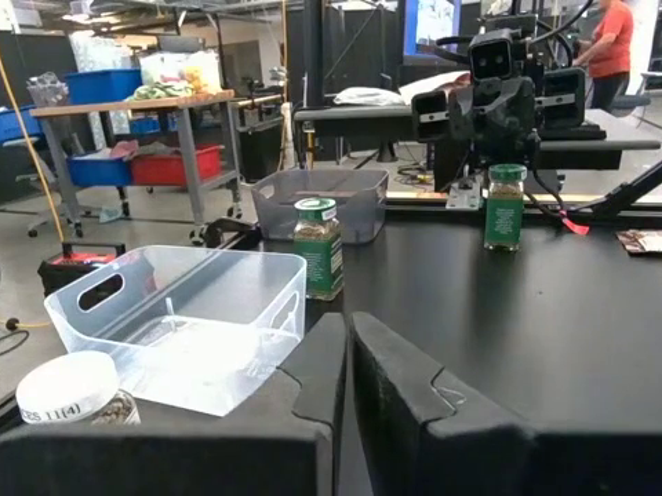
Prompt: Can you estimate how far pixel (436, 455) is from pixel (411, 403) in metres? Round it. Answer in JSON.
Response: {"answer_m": 0.01}

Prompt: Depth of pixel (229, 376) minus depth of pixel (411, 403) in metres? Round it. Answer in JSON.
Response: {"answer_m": 0.25}

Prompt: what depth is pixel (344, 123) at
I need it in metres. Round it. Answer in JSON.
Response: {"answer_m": 1.12}

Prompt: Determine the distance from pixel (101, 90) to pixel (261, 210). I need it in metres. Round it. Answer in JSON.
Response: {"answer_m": 2.89}

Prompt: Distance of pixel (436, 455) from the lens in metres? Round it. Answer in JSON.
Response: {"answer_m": 0.05}

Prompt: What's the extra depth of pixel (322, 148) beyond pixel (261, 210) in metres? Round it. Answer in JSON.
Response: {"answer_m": 0.58}

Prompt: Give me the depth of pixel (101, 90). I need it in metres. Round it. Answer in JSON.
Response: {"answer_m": 2.96}

